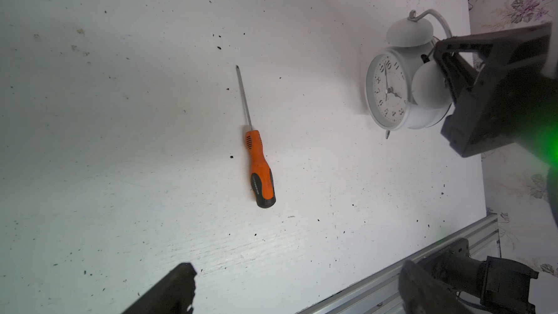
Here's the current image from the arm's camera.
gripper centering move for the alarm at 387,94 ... right by 0.124 m / up by 0.024 m
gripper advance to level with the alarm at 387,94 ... 0.228 m
